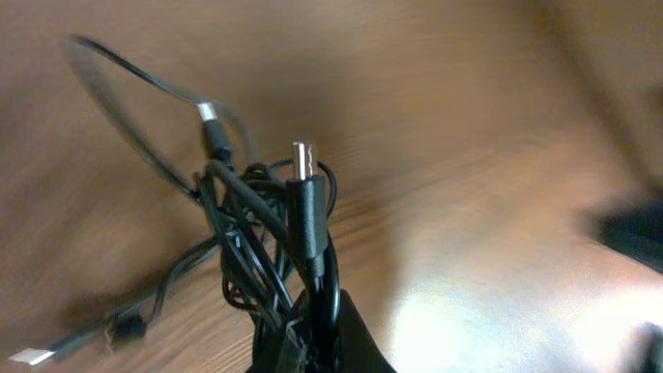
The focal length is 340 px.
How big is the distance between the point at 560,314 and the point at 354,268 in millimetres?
284

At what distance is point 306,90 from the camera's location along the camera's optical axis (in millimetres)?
269

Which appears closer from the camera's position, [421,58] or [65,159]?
[65,159]

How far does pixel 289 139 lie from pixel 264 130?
0.020m

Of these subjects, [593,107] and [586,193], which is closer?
[586,193]

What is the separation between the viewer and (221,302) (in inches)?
7.60

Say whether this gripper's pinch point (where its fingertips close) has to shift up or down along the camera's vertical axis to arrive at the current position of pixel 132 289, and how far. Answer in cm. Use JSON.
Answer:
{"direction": "down", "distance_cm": 1.9}

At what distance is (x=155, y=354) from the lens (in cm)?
17.0

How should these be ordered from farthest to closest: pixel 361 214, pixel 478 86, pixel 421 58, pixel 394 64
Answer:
pixel 478 86 → pixel 421 58 → pixel 394 64 → pixel 361 214

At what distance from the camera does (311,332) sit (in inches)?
2.72

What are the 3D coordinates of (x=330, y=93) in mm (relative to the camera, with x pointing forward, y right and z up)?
(281, -1, 78)

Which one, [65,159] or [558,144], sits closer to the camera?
[65,159]

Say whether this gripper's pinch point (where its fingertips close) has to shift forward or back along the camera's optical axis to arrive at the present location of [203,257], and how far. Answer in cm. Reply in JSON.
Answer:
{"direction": "forward", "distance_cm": 9.9}

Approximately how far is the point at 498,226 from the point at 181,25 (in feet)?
1.128

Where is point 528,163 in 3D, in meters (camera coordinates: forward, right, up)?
(0.429, 0.252, 0.031)

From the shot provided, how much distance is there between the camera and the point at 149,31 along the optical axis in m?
0.214

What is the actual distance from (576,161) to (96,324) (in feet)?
2.005

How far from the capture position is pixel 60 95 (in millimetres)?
179

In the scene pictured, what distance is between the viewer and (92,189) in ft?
0.574

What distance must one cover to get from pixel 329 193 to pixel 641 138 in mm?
821

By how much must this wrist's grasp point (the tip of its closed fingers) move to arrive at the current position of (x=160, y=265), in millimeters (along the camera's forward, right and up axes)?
(86, -93, -9)

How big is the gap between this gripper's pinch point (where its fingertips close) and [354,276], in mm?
154

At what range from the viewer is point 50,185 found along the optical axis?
166 mm

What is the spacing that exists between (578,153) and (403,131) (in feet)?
1.252

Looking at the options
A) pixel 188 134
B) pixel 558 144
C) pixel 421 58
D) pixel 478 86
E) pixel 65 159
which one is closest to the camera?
pixel 65 159

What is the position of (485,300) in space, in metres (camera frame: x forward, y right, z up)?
(0.313, 0.143, -0.106)

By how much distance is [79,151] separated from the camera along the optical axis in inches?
6.94
